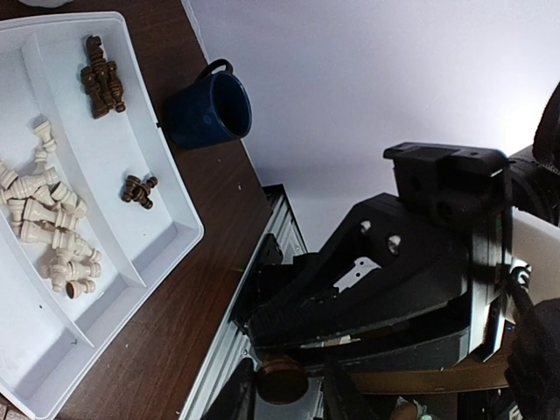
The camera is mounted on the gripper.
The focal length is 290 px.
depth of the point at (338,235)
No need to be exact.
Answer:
Depth: 13 cm.
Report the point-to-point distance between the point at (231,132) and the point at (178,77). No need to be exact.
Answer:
It comes to 14 cm.
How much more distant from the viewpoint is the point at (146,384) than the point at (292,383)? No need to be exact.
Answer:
by 18 cm
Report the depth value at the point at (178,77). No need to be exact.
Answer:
I'd say 37 cm.
